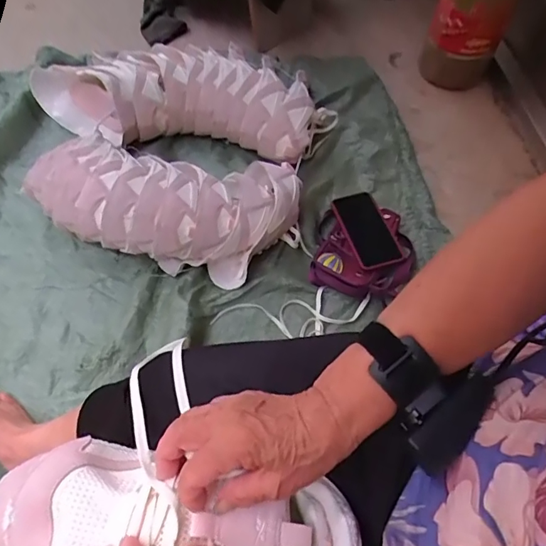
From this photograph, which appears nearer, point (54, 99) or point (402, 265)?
point (402, 265)

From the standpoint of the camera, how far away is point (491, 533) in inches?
10.28

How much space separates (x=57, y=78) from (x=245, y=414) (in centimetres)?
84.3

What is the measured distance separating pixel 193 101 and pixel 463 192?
59.4cm

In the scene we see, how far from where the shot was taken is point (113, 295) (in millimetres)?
805

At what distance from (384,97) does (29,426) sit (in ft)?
3.08

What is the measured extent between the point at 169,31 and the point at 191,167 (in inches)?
21.36

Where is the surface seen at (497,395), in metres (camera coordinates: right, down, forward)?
(0.152, 0.083, 0.319)

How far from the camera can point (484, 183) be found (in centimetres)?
102.8

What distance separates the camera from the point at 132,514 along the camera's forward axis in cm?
32.3

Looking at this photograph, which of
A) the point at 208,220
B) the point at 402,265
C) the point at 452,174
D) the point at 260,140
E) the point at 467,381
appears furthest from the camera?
the point at 452,174

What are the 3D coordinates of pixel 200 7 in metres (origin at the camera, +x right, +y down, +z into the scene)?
(-0.171, -0.626, 1.110)

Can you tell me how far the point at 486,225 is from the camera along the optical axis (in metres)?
0.30

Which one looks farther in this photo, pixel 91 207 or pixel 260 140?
pixel 260 140

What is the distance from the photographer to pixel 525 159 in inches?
41.27

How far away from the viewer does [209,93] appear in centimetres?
90.2

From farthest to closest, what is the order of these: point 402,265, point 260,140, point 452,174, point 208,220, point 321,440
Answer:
point 452,174 → point 260,140 → point 402,265 → point 208,220 → point 321,440

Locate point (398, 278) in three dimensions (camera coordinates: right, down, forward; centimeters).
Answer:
(21.9, 1.0, 82.3)

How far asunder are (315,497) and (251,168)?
1.999ft

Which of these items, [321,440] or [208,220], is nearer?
[321,440]

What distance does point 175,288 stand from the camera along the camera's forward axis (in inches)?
31.05

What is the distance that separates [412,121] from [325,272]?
521 mm

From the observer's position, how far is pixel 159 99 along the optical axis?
0.89 m
